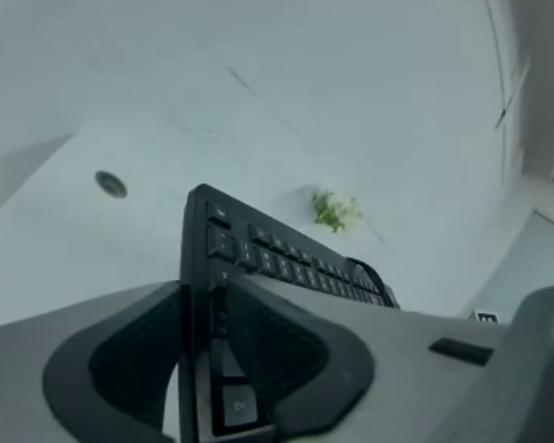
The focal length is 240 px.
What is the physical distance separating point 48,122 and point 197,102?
32.6cm

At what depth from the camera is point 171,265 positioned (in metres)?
0.373

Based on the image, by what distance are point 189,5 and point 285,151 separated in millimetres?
410

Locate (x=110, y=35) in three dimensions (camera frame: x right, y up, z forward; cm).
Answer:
(-29.6, 33.8, 27.8)

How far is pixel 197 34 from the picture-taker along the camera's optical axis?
0.352 metres

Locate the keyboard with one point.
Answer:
(279, 258)

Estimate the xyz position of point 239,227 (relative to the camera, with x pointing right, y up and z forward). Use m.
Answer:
(-0.022, -0.004, 0.144)

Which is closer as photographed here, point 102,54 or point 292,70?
point 102,54

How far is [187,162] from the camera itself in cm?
50.1

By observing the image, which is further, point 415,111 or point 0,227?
point 415,111

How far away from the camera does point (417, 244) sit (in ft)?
4.451

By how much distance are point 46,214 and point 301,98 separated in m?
0.565

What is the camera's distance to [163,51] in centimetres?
34.4

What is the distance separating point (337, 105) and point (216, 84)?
0.339 m

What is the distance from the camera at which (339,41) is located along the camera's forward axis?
498 mm

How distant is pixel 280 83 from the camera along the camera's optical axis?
1.621 ft

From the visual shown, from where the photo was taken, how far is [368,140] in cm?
72.2
